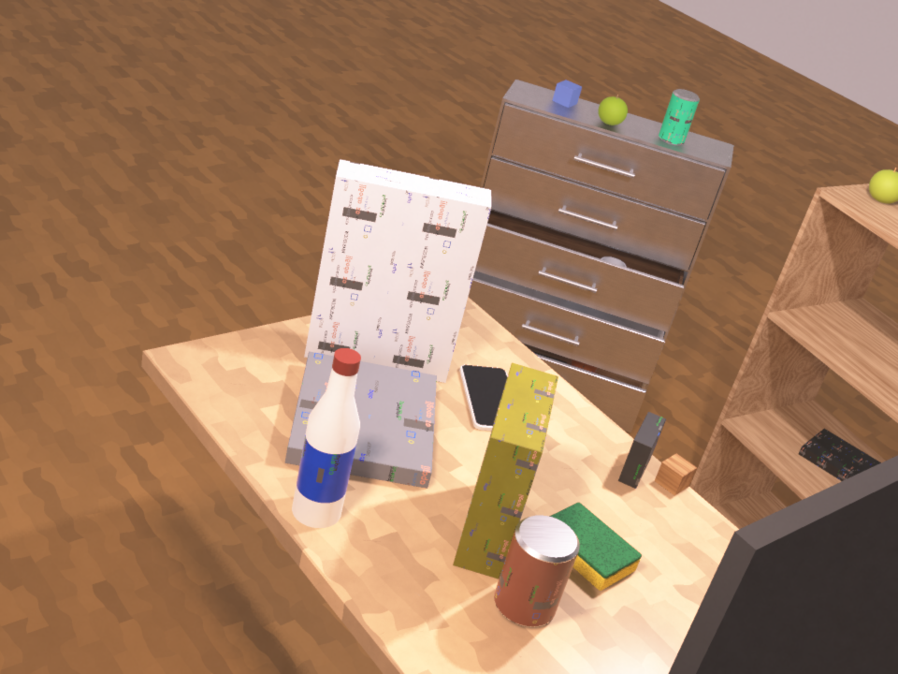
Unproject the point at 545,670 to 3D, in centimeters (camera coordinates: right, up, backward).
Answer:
(10.6, -36.5, -126.4)

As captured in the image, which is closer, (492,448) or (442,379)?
(492,448)

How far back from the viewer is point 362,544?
1367 millimetres

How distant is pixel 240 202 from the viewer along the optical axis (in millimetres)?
3649

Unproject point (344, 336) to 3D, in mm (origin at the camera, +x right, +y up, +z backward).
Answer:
(-148, 1, -1638)

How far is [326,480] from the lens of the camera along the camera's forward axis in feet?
4.375

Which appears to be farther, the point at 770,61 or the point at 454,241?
the point at 770,61

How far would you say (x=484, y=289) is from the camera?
2.968m

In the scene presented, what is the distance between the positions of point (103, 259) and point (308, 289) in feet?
1.874

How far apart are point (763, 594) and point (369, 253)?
2.757ft

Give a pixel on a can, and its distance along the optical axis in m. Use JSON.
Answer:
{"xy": [536, 570], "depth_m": 1.262}

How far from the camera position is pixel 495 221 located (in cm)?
307.7

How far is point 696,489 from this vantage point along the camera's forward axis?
2.754m

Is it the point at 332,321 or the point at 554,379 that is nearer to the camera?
the point at 554,379

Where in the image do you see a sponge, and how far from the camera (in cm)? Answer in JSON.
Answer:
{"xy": [599, 548], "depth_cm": 140.9}

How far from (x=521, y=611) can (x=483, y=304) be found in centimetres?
173.8

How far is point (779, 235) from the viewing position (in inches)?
170.55

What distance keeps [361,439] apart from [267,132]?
2.827 metres

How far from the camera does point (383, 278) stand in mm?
1586
